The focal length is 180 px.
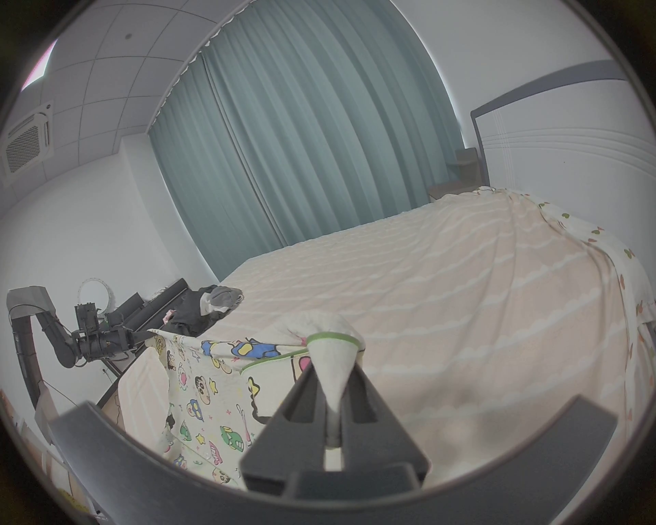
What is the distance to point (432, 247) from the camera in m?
0.466

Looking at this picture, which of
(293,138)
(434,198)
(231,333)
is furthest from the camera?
(293,138)

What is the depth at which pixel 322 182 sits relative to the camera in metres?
1.363

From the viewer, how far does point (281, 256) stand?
1210 millimetres

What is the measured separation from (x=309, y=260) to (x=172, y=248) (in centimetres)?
237.0

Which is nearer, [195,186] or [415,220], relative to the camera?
[415,220]

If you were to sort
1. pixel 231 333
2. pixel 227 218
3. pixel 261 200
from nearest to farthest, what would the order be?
1. pixel 231 333
2. pixel 261 200
3. pixel 227 218

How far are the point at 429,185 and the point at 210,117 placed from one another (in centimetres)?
216.4

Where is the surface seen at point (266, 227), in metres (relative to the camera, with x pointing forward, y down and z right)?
(1.755, -0.359, -0.630)

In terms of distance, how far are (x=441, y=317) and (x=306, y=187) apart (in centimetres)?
140.7

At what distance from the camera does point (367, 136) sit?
1087 mm

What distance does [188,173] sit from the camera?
1716 mm

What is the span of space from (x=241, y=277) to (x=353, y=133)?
131.1cm

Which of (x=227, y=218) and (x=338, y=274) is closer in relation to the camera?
(x=338, y=274)

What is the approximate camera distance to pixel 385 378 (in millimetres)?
237

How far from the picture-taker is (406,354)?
0.266 m

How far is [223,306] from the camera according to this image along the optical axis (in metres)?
0.721

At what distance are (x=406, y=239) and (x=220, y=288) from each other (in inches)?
33.69

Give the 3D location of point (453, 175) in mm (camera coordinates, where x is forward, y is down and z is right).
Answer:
(1074, -656, 944)

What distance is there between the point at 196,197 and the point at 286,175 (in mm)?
1390

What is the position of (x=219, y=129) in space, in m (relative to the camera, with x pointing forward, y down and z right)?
(1.325, -1.318, -1.072)

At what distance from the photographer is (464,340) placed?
217 millimetres

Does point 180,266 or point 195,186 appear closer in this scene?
point 195,186
